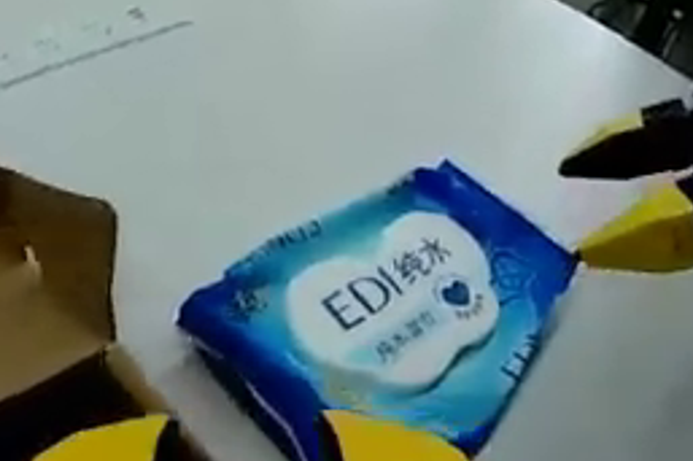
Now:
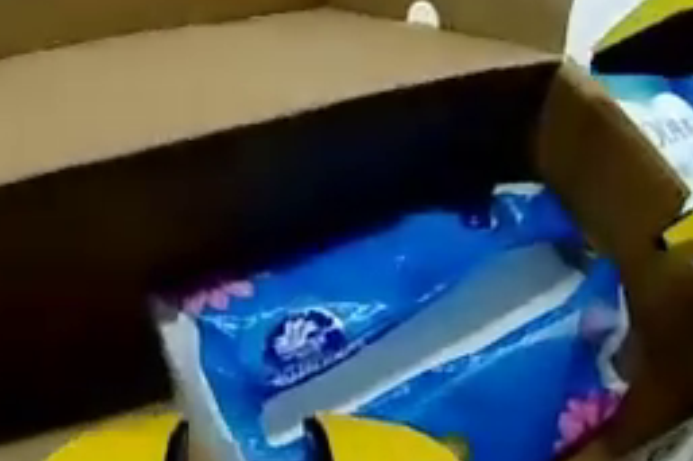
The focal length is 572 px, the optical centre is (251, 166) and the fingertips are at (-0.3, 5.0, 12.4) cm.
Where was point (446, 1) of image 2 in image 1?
[40, 252]
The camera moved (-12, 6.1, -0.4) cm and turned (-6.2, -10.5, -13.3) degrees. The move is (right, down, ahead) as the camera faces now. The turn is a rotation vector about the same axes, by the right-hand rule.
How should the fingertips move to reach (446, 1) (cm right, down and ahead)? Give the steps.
Match in image 1: (40, 252)
Lens distortion: too large to triangulate
Depth by eye ≈ 21.3 cm
Right of the camera ≈ 7.8 cm
Down from the camera ≈ -6.6 cm
Offset = (right, down, depth) − fingertips = (7.8, -6.6, 21.3) − (-0.3, 5.0, 12.4) = (8.1, -11.6, 8.9) cm
Between the fingers? no
